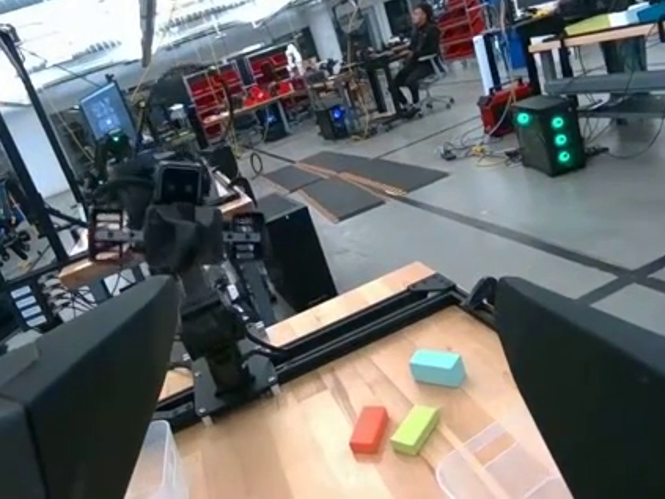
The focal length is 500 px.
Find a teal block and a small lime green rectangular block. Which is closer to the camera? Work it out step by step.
Teal block: pixel (437, 365), depth ≈ 62.5 cm
Small lime green rectangular block: pixel (418, 422), depth ≈ 56.6 cm
Depths: 56.6 < 62.5
Answer: small lime green rectangular block
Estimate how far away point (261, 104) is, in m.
5.67
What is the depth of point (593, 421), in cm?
7.6
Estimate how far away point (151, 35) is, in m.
4.92
